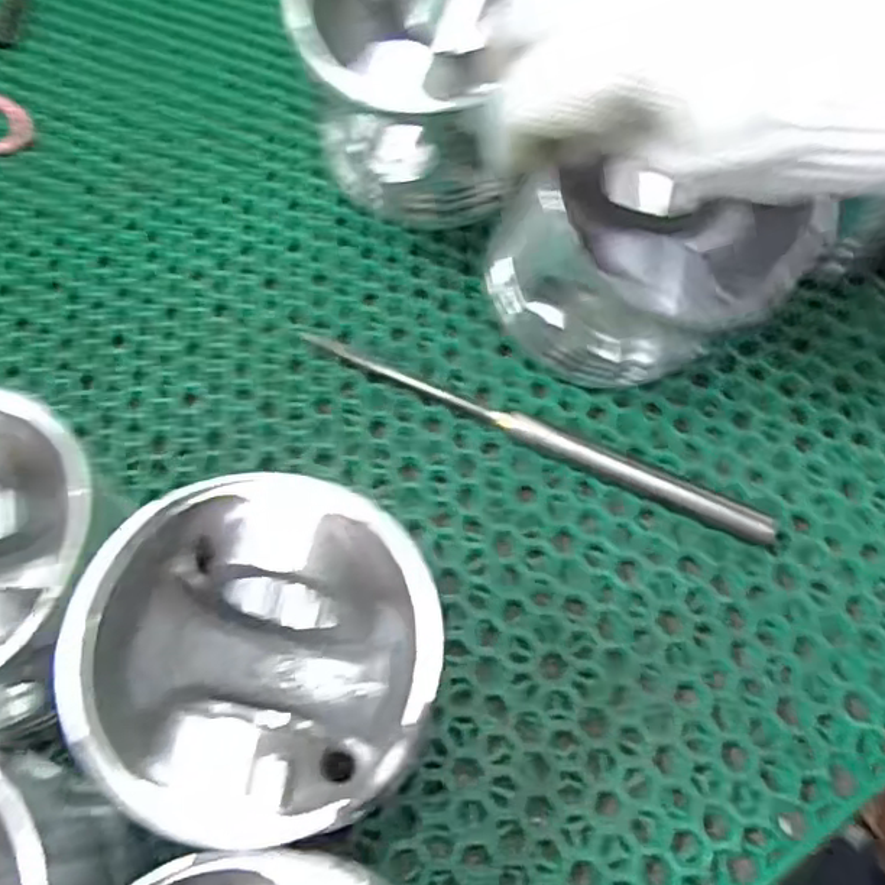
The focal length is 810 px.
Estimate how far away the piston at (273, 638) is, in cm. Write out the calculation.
Edges: (54, 660), (445, 660)
Actual size ≈ 11.0 cm
Size in pixels = 445 - 54 = 391 px
Distance from the camera = focal length · actual size / size in pixels = 810 · 11.0 / 391 = 22.8 cm
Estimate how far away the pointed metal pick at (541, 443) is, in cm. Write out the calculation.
Edges: (299, 334), (777, 538)
Actual size ≈ 18.9 cm
Size in pixels = √((777 - 299)² + (538 - 334)²) = 520 px
Distance from the camera = focal length · actual size / size in pixels = 810 · 18.9 / 520 = 29.4 cm
